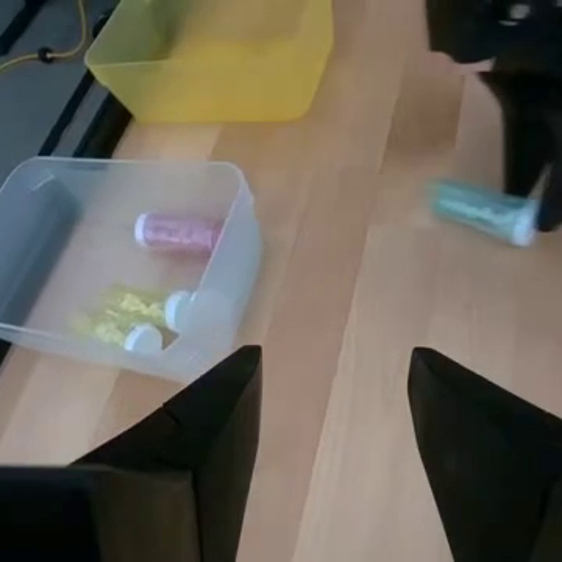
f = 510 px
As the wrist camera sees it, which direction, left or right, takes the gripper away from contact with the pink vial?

right

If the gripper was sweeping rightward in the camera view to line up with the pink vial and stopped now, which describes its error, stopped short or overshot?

overshot

